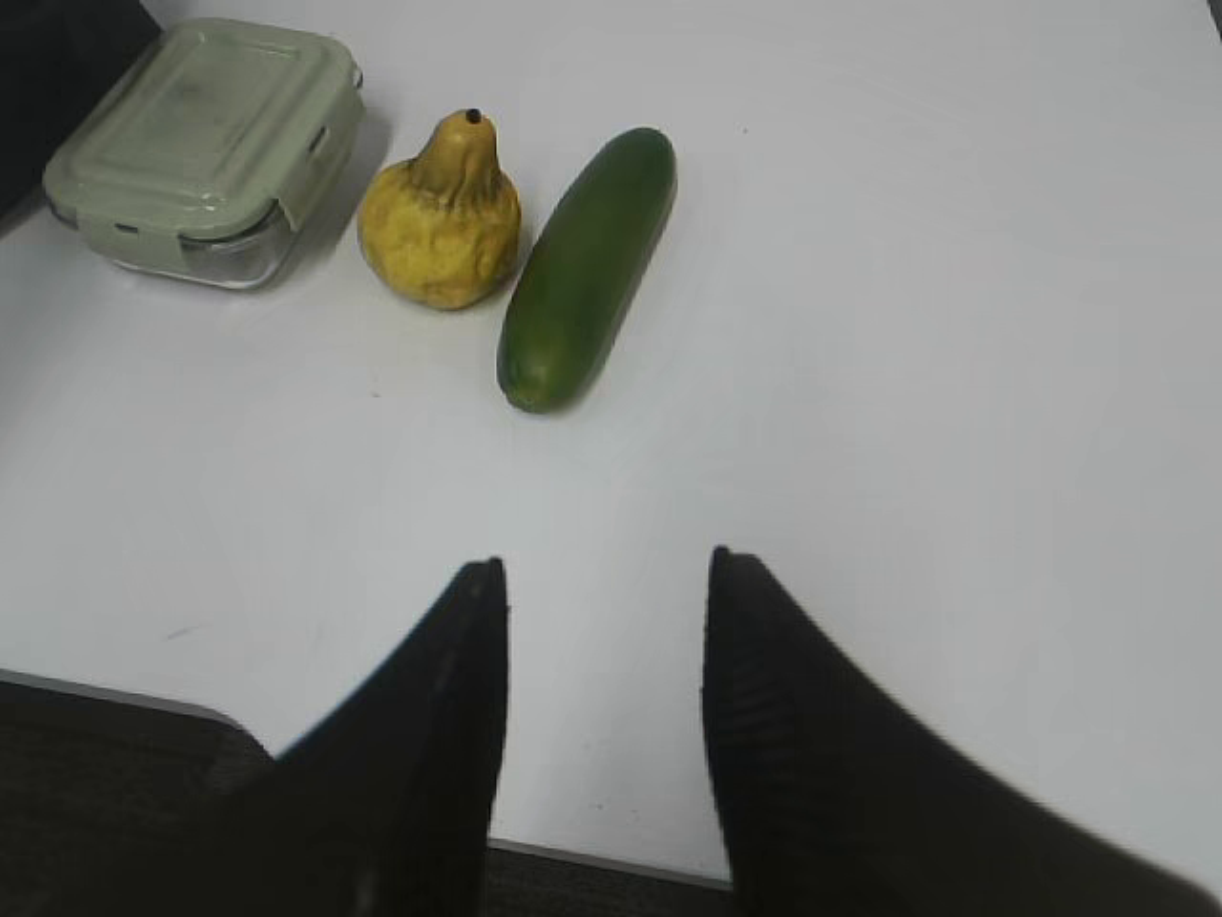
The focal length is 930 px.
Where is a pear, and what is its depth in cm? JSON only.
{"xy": [442, 214], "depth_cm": 39.4}
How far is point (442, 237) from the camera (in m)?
0.40
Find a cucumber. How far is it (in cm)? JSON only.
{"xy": [587, 264], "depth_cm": 40.6}
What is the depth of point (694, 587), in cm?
36.4
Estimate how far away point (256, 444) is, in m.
0.39
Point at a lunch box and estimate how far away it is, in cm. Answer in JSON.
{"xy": [207, 151], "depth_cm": 40.3}
